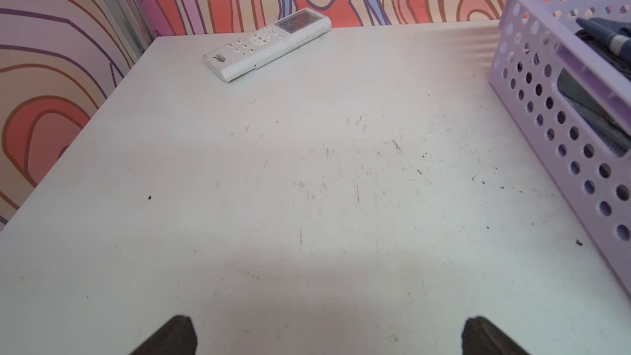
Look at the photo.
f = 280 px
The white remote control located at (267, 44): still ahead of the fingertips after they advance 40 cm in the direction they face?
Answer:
Nope.
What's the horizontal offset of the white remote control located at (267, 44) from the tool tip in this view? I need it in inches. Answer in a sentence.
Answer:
The horizontal offset in the image from the tool tip to the white remote control located at (267, 44) is 2.7 in to the left.
